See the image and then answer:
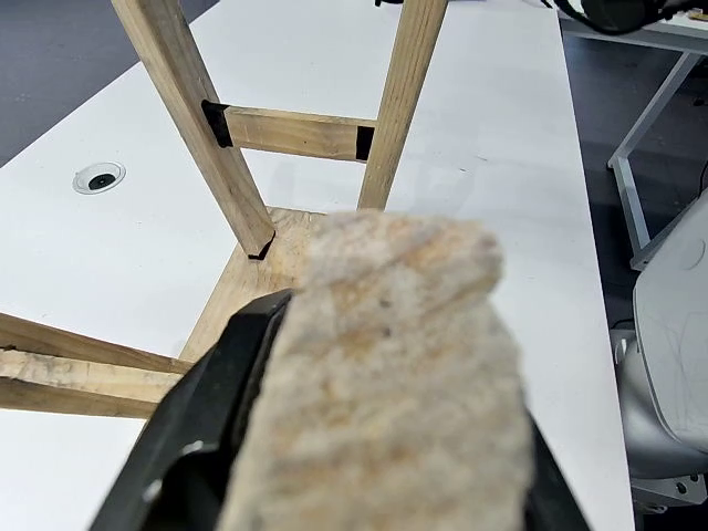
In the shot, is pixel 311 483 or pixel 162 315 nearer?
pixel 311 483

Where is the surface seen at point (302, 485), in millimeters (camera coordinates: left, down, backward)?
(10, 37, -61)

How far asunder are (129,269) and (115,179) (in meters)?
0.15

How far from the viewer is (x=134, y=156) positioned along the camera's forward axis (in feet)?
1.40

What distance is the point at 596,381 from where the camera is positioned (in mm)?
271

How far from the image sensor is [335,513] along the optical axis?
6.0 cm

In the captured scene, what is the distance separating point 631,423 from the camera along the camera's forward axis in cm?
26.3

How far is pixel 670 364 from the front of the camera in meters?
0.24

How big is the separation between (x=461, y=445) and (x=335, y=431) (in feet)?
0.08

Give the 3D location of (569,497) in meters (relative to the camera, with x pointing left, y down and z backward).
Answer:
(-0.035, 0.035, -0.055)

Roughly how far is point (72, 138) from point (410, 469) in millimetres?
592

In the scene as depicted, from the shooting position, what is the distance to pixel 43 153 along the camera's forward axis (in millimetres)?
426

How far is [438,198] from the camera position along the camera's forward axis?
39.0 centimetres

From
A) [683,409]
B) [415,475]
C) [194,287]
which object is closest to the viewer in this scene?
[415,475]

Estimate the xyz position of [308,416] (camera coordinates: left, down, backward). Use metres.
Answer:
(0.009, 0.026, -0.066)

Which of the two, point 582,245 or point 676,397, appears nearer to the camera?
point 676,397

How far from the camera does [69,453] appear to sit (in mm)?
237

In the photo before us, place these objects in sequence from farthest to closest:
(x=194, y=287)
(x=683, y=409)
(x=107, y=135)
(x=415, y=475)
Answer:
(x=107, y=135), (x=194, y=287), (x=683, y=409), (x=415, y=475)

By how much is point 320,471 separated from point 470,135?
49.3 centimetres

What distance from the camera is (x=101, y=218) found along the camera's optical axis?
0.36 meters

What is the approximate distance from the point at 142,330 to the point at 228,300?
0.249 ft

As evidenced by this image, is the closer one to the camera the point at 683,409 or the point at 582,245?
the point at 683,409

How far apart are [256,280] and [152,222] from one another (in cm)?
15.7
